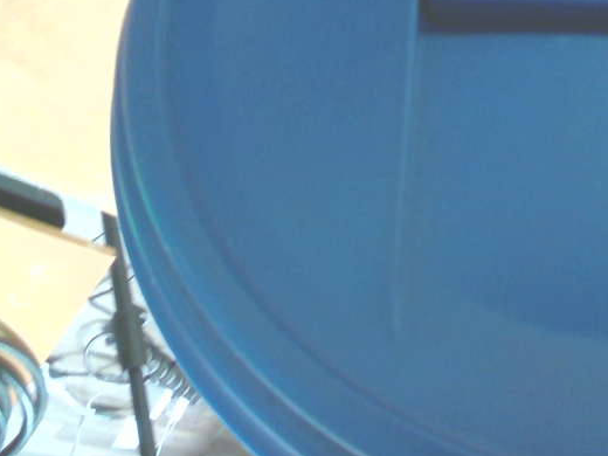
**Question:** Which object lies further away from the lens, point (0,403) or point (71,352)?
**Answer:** point (71,352)

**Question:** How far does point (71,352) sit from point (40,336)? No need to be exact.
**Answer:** about 130 cm

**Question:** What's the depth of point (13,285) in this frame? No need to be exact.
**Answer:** about 57 cm

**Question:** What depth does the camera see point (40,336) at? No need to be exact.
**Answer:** about 61 cm

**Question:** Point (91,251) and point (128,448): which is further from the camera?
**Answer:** point (128,448)

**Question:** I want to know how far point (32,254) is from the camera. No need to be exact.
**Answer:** about 56 cm

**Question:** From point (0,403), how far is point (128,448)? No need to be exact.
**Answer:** about 171 cm

